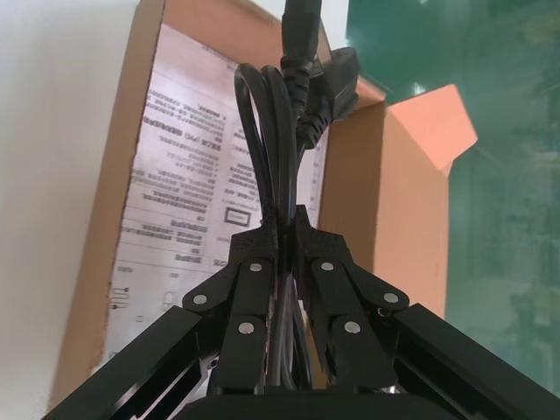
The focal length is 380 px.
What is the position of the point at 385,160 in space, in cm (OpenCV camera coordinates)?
(7.3, -3.4, 26.9)

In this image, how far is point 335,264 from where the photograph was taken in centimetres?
11.2

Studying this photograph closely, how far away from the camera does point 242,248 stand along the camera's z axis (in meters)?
0.122

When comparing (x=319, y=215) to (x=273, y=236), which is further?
(x=319, y=215)

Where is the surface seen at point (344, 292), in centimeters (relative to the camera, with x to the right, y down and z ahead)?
(1.7, 2.1, 10.0)

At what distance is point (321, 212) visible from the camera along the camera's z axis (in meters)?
0.288

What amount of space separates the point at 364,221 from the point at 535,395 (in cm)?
19.1

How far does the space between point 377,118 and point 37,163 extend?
212 mm

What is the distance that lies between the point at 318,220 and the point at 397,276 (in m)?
0.070

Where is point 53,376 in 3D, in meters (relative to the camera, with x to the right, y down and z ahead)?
(-0.110, 0.081, 0.179)

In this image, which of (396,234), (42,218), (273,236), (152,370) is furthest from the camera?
(396,234)

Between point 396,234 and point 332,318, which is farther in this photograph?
point 396,234

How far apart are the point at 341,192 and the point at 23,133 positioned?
0.650 feet

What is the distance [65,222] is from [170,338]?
130 millimetres

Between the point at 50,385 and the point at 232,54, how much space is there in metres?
0.209

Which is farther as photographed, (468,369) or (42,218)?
(42,218)

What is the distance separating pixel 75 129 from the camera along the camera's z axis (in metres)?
0.191

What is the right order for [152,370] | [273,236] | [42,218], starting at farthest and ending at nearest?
[42,218], [273,236], [152,370]

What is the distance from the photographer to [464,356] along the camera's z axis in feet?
0.272

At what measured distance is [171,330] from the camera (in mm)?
88

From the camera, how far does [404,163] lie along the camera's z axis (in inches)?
11.57

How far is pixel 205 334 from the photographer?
0.312ft

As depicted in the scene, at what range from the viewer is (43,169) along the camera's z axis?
17.9 centimetres
